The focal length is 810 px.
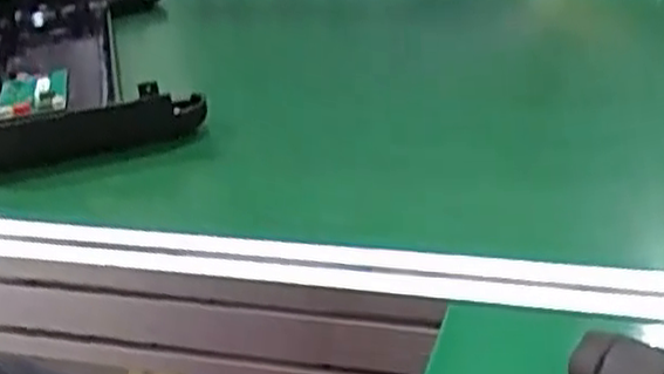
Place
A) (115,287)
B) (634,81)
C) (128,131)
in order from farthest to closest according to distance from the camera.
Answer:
1. (634,81)
2. (128,131)
3. (115,287)

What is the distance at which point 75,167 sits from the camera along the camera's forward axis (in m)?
0.637

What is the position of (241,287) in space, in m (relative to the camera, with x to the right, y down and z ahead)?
(-0.053, 0.059, 0.481)

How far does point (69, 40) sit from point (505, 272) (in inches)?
27.77

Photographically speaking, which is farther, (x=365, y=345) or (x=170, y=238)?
(x=170, y=238)

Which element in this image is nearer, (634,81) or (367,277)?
(367,277)

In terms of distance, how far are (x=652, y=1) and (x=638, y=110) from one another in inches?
9.84

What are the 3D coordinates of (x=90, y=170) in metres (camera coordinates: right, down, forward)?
(-0.185, -0.013, 0.634)

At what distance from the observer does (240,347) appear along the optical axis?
19.90 inches

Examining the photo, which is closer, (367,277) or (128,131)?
(367,277)

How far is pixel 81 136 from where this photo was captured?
2.165 ft

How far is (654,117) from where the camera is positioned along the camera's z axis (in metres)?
1.028

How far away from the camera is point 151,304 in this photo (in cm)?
50.8

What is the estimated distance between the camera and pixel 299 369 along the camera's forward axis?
0.498 meters

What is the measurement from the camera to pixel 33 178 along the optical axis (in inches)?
24.78

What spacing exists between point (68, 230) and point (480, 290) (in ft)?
0.907

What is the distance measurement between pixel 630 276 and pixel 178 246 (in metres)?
0.270

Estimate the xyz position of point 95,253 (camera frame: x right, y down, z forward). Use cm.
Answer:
(-14.9, 4.2, 52.2)

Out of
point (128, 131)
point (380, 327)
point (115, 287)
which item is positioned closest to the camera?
point (380, 327)

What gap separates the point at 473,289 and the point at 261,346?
0.138 meters

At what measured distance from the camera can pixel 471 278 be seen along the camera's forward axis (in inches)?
17.64

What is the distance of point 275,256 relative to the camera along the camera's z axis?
0.495 metres
